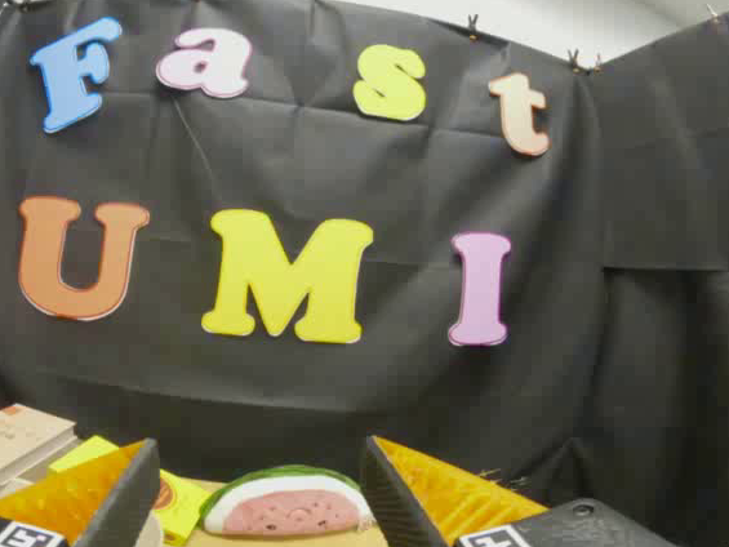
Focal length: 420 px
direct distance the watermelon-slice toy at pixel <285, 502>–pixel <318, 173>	74.1 centimetres
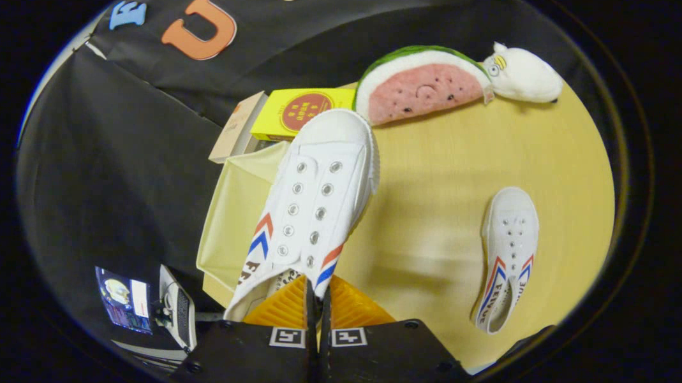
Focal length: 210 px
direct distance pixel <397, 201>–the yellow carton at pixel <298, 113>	32.8 centimetres
